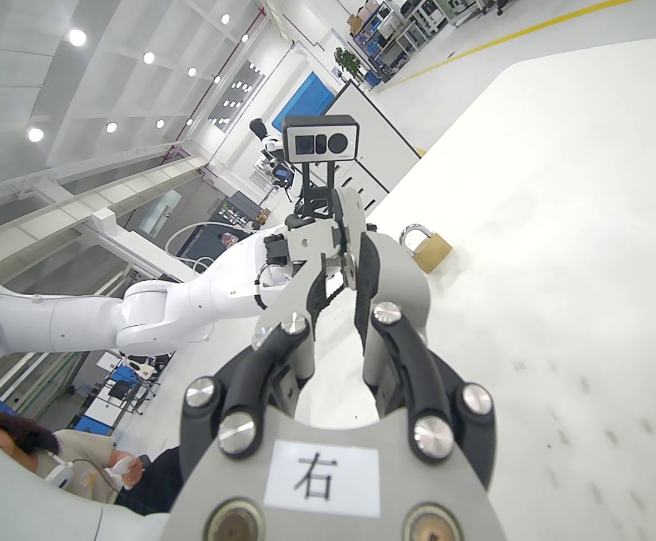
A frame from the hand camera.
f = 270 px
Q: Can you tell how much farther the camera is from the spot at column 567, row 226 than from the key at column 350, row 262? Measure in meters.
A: The difference in camera distance, the spot at column 567, row 226 minus the key at column 350, row 262, is 0.051 m.
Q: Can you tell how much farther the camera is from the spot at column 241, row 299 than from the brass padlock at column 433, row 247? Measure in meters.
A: The difference in camera distance, the spot at column 241, row 299 minus the brass padlock at column 433, row 247, is 0.057 m.
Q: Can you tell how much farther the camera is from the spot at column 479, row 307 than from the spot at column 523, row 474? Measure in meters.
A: The difference in camera distance, the spot at column 479, row 307 minus the spot at column 523, row 474, is 0.096 m.
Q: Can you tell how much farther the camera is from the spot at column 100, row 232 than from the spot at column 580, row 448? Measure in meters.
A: The difference in camera distance, the spot at column 100, row 232 minus the spot at column 580, row 448, is 3.736 m.
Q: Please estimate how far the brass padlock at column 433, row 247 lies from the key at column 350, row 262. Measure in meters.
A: From the brass padlock at column 433, row 247 to the key at column 350, row 262 it is 0.191 m.
